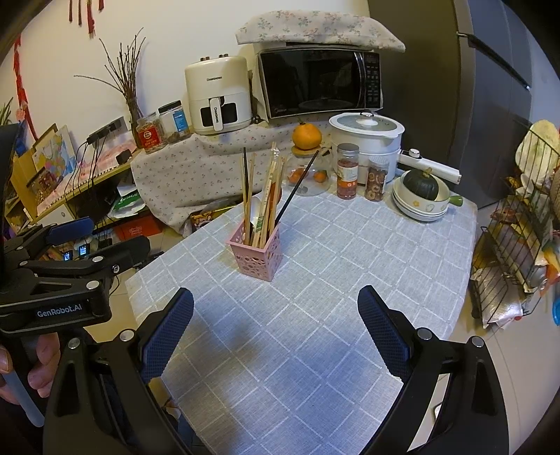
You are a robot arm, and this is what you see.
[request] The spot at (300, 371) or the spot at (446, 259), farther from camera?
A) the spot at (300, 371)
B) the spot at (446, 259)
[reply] B
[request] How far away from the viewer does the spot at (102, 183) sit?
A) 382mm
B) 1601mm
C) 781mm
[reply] C
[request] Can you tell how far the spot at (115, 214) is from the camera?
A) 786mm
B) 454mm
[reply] A
